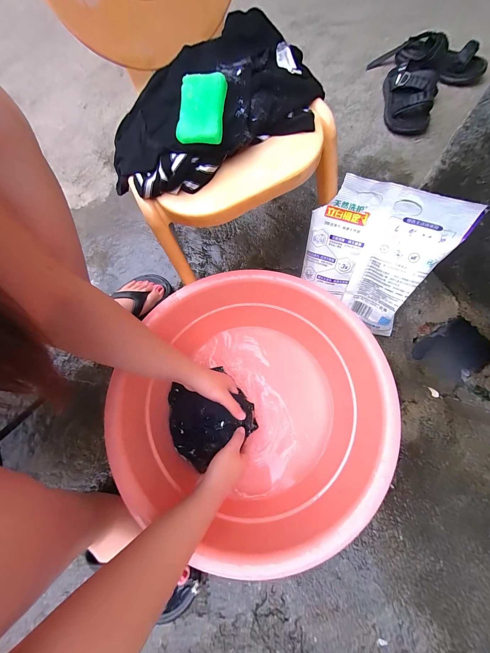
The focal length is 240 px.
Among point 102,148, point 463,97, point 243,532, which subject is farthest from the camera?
point 102,148

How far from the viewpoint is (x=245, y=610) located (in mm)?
389

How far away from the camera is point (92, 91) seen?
0.860 m

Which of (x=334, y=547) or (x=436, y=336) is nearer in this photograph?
(x=334, y=547)

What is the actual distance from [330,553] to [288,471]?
0.477 ft

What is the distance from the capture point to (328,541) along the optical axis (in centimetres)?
31.7

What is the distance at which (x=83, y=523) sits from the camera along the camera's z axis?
0.318 m

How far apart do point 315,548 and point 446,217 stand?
1.689ft

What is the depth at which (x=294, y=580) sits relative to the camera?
1.324 feet

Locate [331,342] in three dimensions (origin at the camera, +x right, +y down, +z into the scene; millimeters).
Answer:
(171, 31, 481)

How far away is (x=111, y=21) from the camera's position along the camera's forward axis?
35.1 centimetres

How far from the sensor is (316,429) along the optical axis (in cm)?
48.3

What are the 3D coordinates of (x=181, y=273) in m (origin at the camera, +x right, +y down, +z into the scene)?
(-0.117, -0.099, 0.451)

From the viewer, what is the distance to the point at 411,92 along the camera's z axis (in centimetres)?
58.9

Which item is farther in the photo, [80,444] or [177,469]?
[80,444]

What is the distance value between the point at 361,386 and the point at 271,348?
20.2 centimetres

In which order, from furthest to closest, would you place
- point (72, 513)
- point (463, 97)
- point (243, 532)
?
point (463, 97) > point (243, 532) > point (72, 513)

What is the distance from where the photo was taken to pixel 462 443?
489mm

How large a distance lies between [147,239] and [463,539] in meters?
0.920

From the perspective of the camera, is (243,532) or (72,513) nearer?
(72,513)

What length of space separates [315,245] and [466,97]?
1.920 ft

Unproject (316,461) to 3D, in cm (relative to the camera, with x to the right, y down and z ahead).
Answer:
(13.3, 25.3, 45.5)

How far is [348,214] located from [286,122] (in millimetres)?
190
